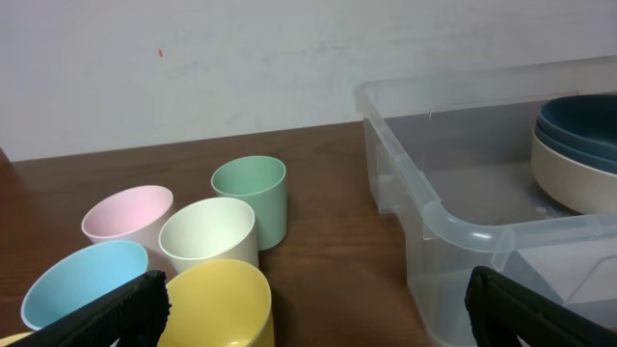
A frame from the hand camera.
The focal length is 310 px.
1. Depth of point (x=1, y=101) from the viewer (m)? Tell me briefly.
The distance from the camera to point (x=1, y=101) is 0.539 meters.
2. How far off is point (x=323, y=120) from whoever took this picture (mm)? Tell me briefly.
Measured from the camera, point (x=323, y=120) is 597 millimeters away.
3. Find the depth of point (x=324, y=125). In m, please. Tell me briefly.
The distance from the camera to point (x=324, y=125) is 0.606 meters.
